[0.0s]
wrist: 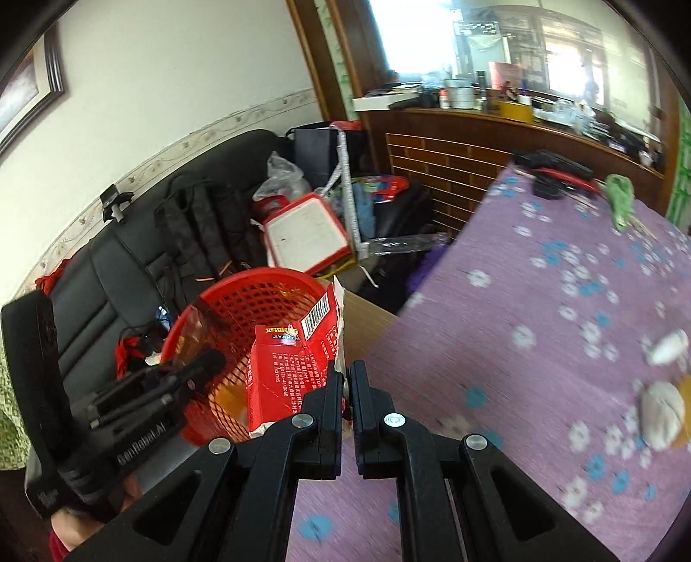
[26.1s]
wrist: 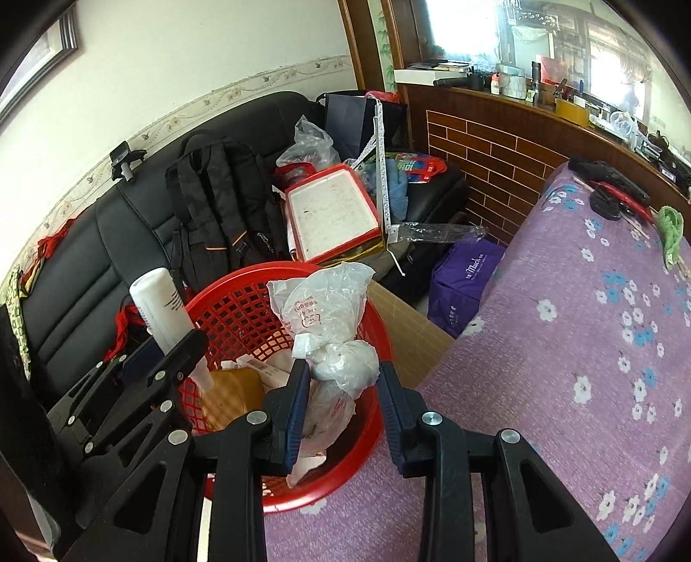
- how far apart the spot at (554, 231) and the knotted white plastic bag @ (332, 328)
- A straight line from the spot at (554, 231) to the knotted white plastic bag @ (332, 328) would be 0.32 m long.
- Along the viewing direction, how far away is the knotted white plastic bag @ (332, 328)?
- In this image, the depth of the knotted white plastic bag @ (332, 328) is roughly 0.12 m.
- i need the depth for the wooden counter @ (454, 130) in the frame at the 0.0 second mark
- The wooden counter @ (454, 130) in the frame at the 0.0 second mark lies at roughly 0.70 m from the camera.
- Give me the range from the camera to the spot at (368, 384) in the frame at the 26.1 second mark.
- The camera is separated from the spot at (368, 384) in the frame at the 26.1 second mark by 0.11 m.
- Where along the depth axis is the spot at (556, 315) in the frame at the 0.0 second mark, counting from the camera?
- The estimated depth of the spot at (556, 315) in the frame at the 0.0 second mark from the camera is 0.21 m.
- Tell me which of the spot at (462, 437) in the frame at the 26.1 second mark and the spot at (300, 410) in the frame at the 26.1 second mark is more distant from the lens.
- Out of the spot at (462, 437) in the frame at the 26.1 second mark and the spot at (300, 410) in the frame at the 26.1 second mark, the one further from the camera is the spot at (300, 410) in the frame at the 26.1 second mark.
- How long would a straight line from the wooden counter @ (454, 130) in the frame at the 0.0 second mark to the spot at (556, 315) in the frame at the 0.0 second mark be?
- A straight line from the wooden counter @ (454, 130) in the frame at the 0.0 second mark to the spot at (556, 315) in the frame at the 0.0 second mark would be 0.78 m long.
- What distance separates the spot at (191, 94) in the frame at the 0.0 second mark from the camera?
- Relative to the camera, the spot at (191, 94) in the frame at the 0.0 second mark sits at a depth of 0.82 m.
